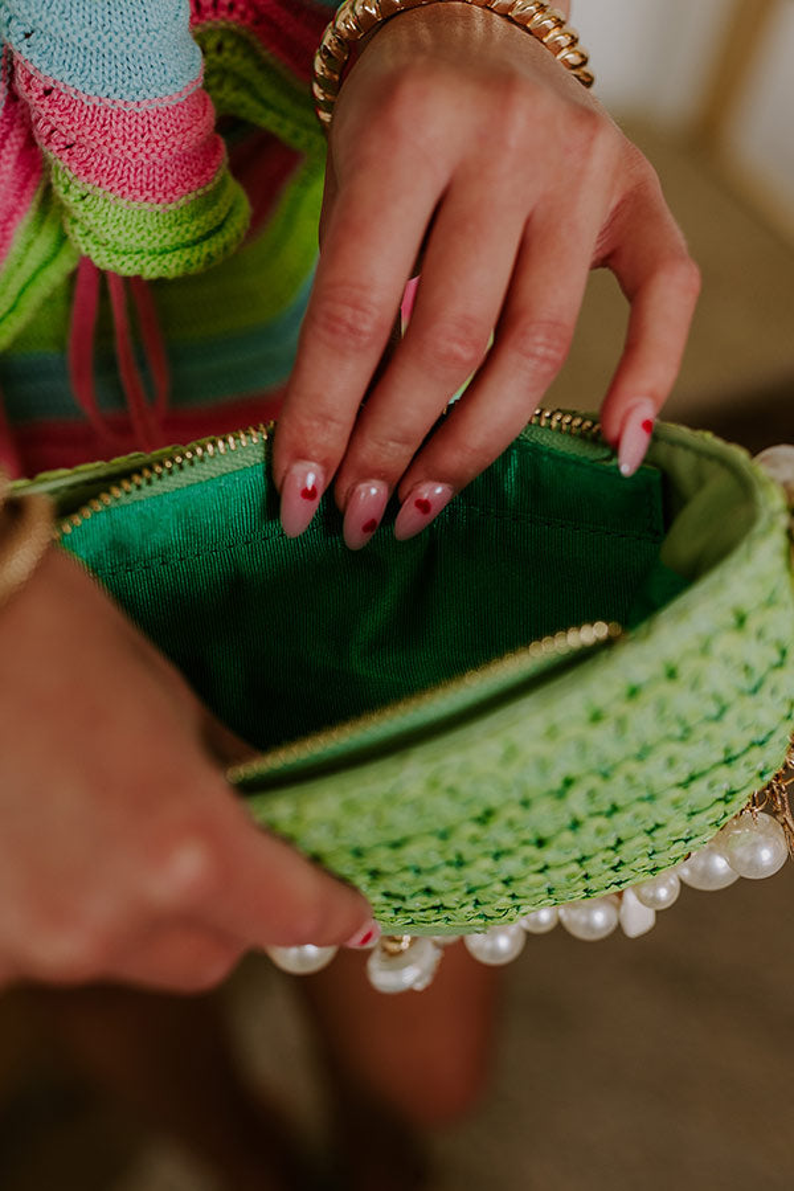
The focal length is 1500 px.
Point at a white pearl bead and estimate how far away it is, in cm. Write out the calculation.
Location: (404, 968)
Edge pixels: (369, 977), (440, 956)
Apparent span = sqrt((440 - 369)^2 + (977 - 956)^2) = 74 px
Physical span ≈ 1.4 cm
Distance from the camera = focal length * physical span / apparent span = 1500 * 1.4 / 74 = 28.4 cm
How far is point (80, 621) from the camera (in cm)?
19.1
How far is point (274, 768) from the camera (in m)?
0.205
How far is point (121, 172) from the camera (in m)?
0.249
